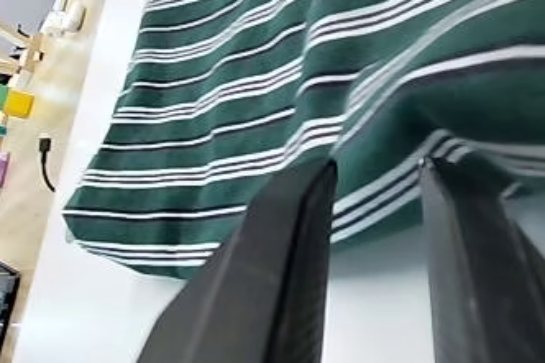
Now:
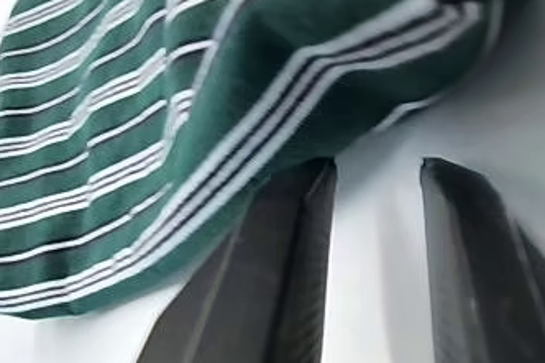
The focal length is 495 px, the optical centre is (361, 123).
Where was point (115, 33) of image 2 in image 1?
[249, 33]
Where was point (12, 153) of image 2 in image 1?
[142, 121]
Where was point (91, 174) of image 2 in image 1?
[211, 159]
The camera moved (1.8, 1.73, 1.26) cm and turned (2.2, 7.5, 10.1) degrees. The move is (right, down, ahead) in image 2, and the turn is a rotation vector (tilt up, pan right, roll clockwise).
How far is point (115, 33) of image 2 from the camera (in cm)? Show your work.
Match in image 1: (249, 33)
Lens distortion: small
Corrected for the turn = (249, 33) rotated by (-2.2, -7.5, -10.1) degrees = (166, 77)
Disparity in x = 166 − 115 = 51 px
Pixels from centre = 166 − 361 = -195 px
Depth = (focal length × move right − pixels from centre × move ahead) / disparity = (495 × 1.8 − (-195) × 1.26) / 51 = (891 − (-245.7)) / 51 = 1136.7 / 51 = 22.3 cm
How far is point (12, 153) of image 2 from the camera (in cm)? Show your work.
Match in image 1: (142, 121)
Lens distortion: small
Corrected for the turn = (142, 121) rotated by (-2.2, -7.5, -10.1) degrees = (64, 188)
Disparity in x = 64 − 12 = 52 px
Pixels from centre = 64 − 361 = -297 px
Depth = (focal length × move right − pixels from centre × move ahead) / disparity = (495 × 1.8 − (-297) × 1.26) / 52 = (891 − (-374.22)) / 52 = 1265.22 / 52 = 24.3 cm
